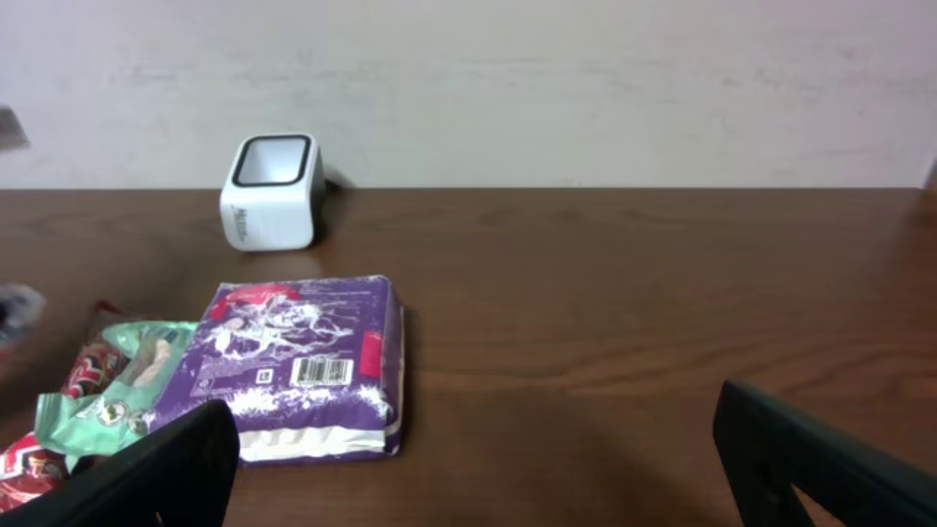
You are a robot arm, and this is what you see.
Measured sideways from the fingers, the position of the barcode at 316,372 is 3 in left.
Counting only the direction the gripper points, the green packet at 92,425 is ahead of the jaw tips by 5 in.
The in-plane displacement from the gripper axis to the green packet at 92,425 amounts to 8 in left and 4 in down.
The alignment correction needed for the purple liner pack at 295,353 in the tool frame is 4 in left and 3 in down.
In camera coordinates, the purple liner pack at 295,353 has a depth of 10 in.
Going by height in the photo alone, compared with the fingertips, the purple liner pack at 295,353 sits higher.
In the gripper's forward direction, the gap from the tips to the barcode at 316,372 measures 5 in.
